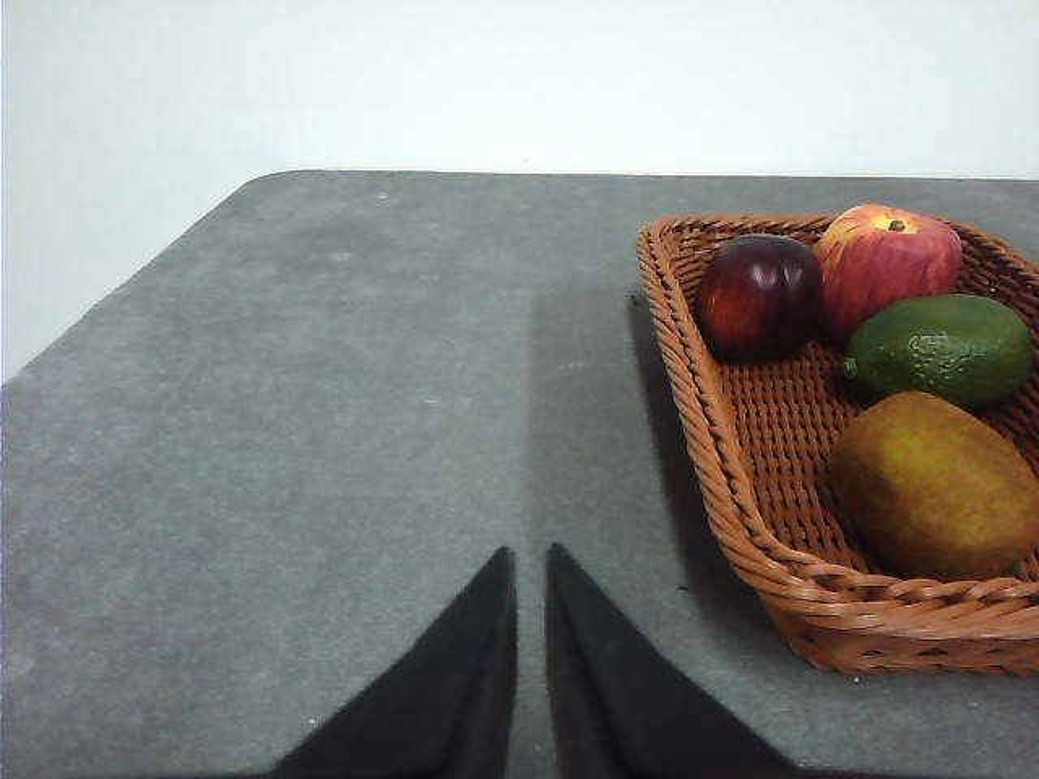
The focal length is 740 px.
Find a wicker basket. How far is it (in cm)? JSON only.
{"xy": [763, 536], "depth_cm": 20.7}
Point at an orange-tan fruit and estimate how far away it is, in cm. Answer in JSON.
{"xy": [937, 484], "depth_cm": 24.6}
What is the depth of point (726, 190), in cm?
67.2
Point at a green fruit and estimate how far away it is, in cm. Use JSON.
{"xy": [940, 344], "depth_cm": 31.9}
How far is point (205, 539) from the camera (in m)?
0.294
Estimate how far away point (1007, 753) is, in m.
0.220
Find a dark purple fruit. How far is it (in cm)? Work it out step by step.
Pixel: (760, 294)
Endpoints: (695, 297), (820, 297)
Size in the image = 820 - 695 = 125 px
Actual size ≈ 6.1 cm
Distance from the camera = focal length × actual size / size in the image = 740 × 6.1 / 125 = 36.1 cm
